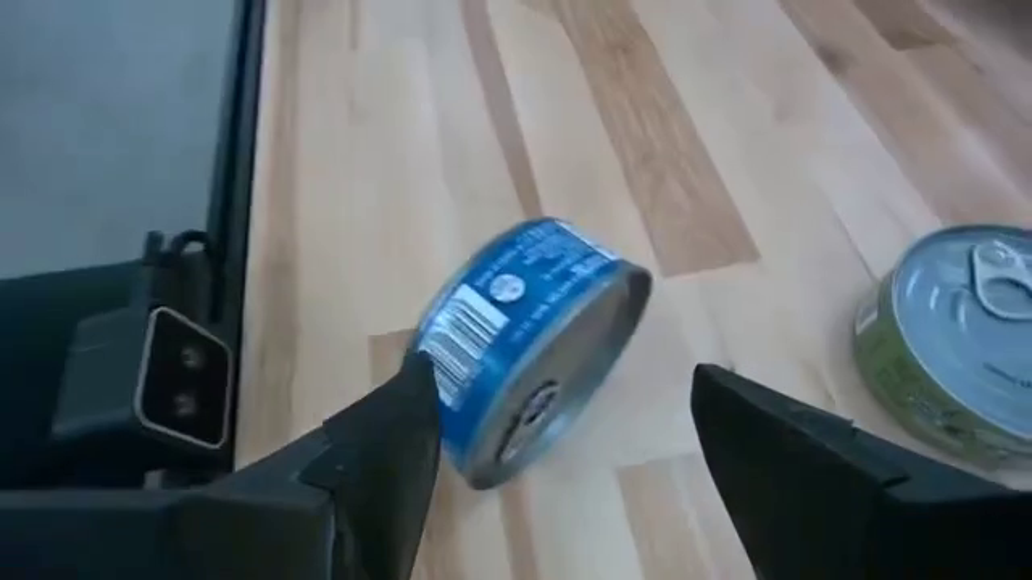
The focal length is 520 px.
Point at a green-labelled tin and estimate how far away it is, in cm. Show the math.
Pixel: (944, 316)
Opposite edges: (943, 231), (943, 447)
Span in pixels = 447 - 231 = 216 px
Actual span: about 8.0 cm
Distance from the camera = focal length * actual span / span in pixels = 520 * 8.0 / 216 = 19.3 cm
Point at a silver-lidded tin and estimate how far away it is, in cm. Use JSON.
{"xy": [528, 323], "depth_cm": 12.8}
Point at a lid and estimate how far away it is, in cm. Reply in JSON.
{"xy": [961, 284], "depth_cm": 18.8}
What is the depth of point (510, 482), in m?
0.190
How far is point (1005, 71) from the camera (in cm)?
28.4
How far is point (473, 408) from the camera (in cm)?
13.0
